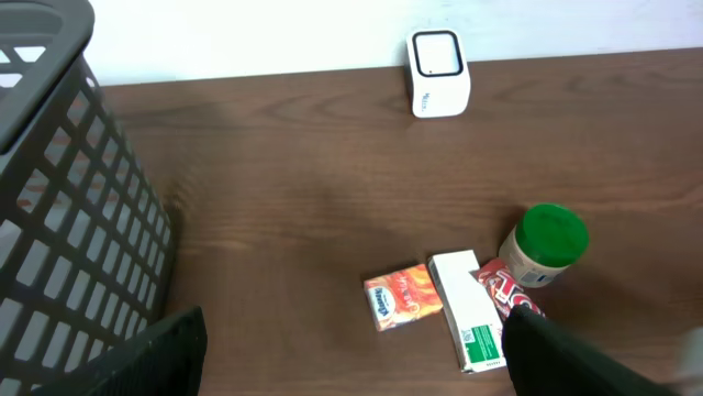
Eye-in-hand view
[request] Looking at the image, how far left or right of the fingertips is the red snack packet near (506, 292), in cm? Digits only. Use signs: + is right.
[reply] +16.5
[request] Is the target, the white box near (469, 308), left or right of where the fingers are?
[reply] right
[request] What lateral offset do the fingertips have to make up to be aligned with the green cap near (550, 230), in cm? Digits only. Positive means right.
[reply] +20.4
